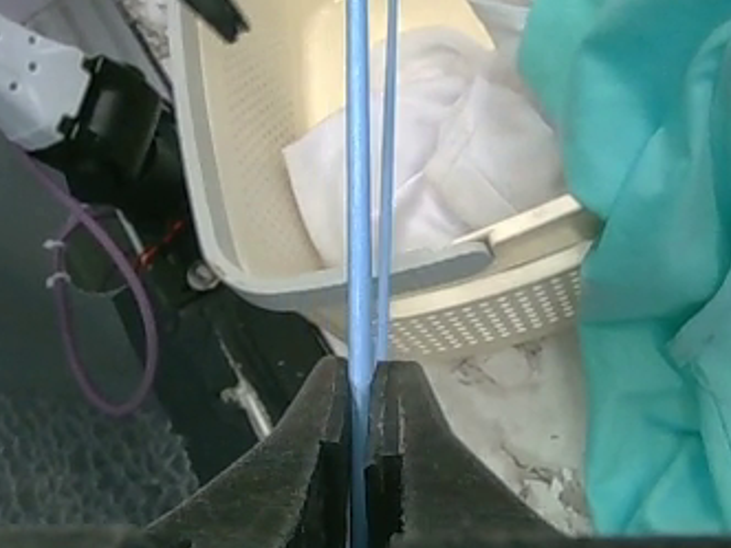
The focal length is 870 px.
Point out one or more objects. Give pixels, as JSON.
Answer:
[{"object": "thin blue wire hanger", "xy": [357, 18]}]

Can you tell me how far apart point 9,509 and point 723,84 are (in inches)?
22.77

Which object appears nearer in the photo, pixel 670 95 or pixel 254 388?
pixel 670 95

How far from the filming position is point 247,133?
0.551 metres

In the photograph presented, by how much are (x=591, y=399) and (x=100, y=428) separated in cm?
37.0

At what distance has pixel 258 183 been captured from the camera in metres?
0.537

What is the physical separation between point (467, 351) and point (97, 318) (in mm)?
310

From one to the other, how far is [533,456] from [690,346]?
14.3 cm

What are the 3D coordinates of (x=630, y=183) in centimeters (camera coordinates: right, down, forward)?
(11.4, -3.9, 36.6)

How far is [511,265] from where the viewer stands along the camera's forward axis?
42.3 centimetres

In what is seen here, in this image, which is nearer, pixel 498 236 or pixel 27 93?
pixel 498 236

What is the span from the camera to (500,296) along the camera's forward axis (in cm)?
46.7

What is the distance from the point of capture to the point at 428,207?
565 millimetres

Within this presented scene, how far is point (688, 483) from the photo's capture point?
466 millimetres

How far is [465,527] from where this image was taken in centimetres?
7.8

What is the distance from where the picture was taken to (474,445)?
557 mm

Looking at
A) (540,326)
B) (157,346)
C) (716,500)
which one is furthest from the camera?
(157,346)

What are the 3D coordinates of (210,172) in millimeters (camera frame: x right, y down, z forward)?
(-84, -55, 478)
